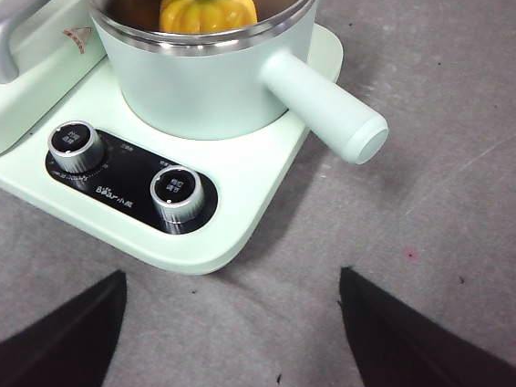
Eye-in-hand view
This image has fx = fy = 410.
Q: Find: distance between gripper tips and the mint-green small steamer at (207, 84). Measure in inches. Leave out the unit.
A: 6.4
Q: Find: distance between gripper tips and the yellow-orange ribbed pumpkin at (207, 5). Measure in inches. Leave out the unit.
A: 9.8
